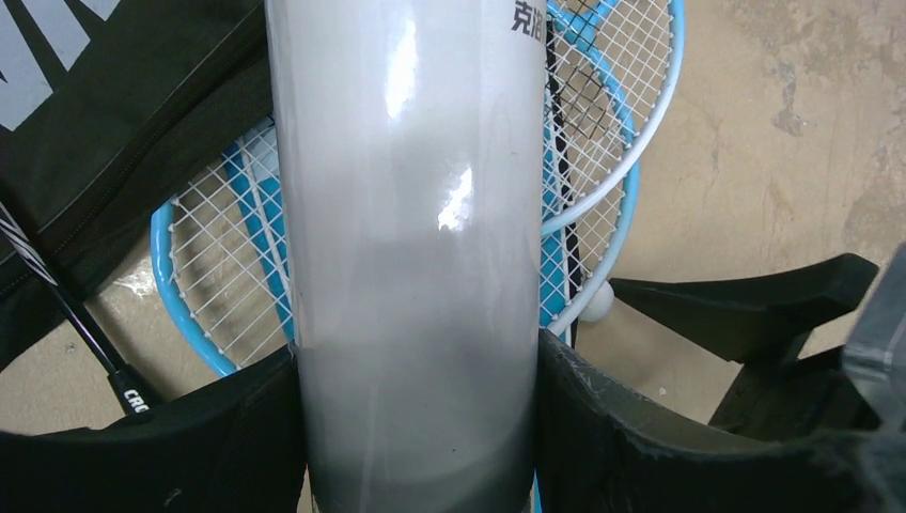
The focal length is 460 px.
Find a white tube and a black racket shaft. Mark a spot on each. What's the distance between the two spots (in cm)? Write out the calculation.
White tube: pixel (410, 75), depth ~ 8.0 cm
Black racket shaft: pixel (137, 394), depth ~ 18.3 cm
Offset across the image ~ 14.9 cm
Depth offset = 18.3 - 8.0 = 10.3 cm
Distance = sqrt(offset across the image**2 + depth offset**2) = sqrt(14.9**2 + 10.3**2) = 18.1 cm
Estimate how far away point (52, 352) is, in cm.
18.5
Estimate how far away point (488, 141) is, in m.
0.086
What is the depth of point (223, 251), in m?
0.207
